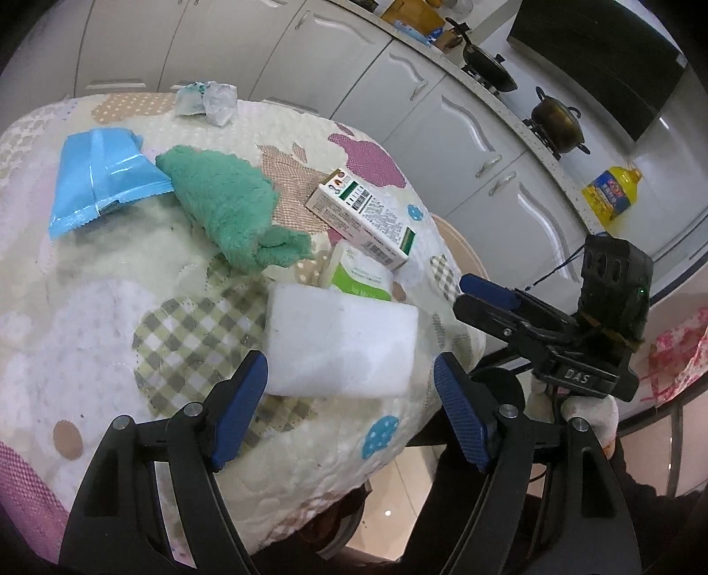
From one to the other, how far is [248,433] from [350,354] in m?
0.073

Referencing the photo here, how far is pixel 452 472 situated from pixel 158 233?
0.470m

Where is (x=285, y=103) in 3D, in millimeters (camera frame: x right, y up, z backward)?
(-329, 939, -1112)

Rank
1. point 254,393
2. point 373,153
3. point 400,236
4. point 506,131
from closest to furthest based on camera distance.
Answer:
point 254,393 < point 400,236 < point 373,153 < point 506,131

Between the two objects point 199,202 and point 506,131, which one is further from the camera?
point 506,131

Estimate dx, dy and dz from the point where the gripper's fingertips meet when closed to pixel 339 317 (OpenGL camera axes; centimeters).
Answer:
(-0.6, 2.0, -1.2)

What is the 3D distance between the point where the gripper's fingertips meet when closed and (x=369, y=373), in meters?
0.022

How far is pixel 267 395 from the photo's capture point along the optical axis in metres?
0.144

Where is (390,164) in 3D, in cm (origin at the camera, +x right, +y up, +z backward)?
(6.2, 19.7, -39.6)

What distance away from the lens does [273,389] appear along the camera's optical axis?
0.414ft

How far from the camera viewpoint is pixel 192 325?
0.458ft

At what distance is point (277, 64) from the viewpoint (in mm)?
882

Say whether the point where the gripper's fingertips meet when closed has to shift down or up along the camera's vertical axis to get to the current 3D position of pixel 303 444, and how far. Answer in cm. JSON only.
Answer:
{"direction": "down", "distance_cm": 5.7}

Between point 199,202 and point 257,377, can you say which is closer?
point 257,377

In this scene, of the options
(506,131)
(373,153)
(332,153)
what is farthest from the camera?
(506,131)

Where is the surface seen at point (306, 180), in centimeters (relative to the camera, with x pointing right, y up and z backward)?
(-4.5, 11.2, -26.2)

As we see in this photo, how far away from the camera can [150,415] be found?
10.2cm

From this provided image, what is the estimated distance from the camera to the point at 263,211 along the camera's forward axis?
0.503 ft

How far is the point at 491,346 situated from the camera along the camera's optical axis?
74.2 centimetres

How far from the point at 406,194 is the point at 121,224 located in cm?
34.9

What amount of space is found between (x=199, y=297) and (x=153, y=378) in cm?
5.8

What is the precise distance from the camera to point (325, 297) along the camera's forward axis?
142mm

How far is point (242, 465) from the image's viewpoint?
11.6 centimetres

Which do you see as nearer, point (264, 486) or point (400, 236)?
point (264, 486)

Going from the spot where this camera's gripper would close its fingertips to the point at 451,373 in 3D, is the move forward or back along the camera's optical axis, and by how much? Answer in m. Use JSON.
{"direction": "back", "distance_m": 0.032}

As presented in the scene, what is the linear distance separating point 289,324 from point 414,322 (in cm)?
7.7

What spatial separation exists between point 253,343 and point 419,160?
3.078ft
